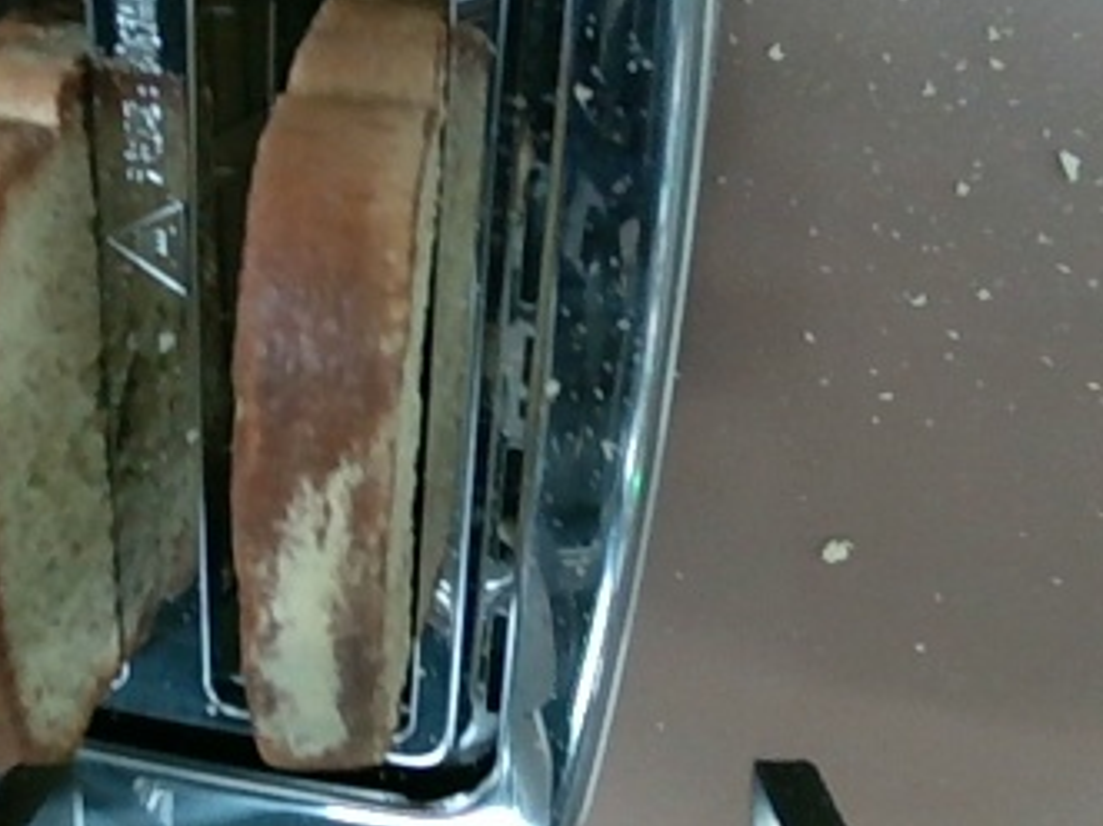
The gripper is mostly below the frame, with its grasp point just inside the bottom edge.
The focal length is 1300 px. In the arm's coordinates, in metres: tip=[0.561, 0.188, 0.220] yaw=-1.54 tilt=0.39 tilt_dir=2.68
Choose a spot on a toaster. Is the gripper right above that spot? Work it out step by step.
Toaster: at (628, 164)
Where the gripper would land: (485, 590)
Offset right in the image ~ 0.021 m
Offset up in the image ~ 0.070 m
Image right, in the arm's axes = (cos(yaw), sin(yaw)) = (cos(-1.54), sin(-1.54)) = (0.031, -1.000)
Image up, in the arm's axes = (-sin(yaw), cos(yaw)) = (1.000, 0.031)
Move = offset right * image right + offset up * image up = 0.021 * (0.031, -1.000) + 0.070 * (1.000, 0.031) = (0.071, -0.019) m
Goal = tip + move = (0.561, 0.188) + (0.071, -0.019) = (0.632, 0.169) m
Length of the move = sqrt(0.071**2 + (-0.019)**2) = 0.073 m
Lined up (within 0.02 m)? 0.073 >= 0.02, so no
